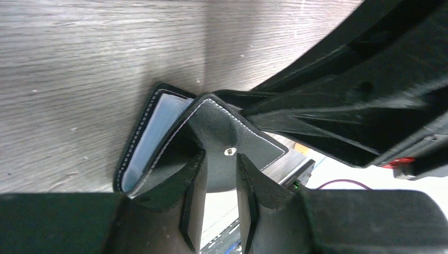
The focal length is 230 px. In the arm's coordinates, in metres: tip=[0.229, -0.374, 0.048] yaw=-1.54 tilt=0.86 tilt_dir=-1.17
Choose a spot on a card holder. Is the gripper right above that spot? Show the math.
Card holder: at (210, 129)
Where the gripper would land: (216, 153)
Error right in the image ≈ -0.004 m
Error up in the image ≈ 0.022 m
Image right, in the arm's axes = (cos(yaw), sin(yaw)) = (cos(-1.54), sin(-1.54)) = (0.031, -1.000)
Image up, in the arm's axes = (-sin(yaw), cos(yaw)) = (1.000, 0.031)
Move = error right * image right + error up * image up = -0.004 * (0.031, -1.000) + 0.022 * (1.000, 0.031) = (0.022, 0.005) m
Goal = tip + move = (0.229, -0.374) + (0.022, 0.005) = (0.251, -0.369) m
Distance to move = sqrt(0.022^2 + 0.005^2) = 0.023 m
Lined up (within 0.02 m)? 0.023 >= 0.02, so no
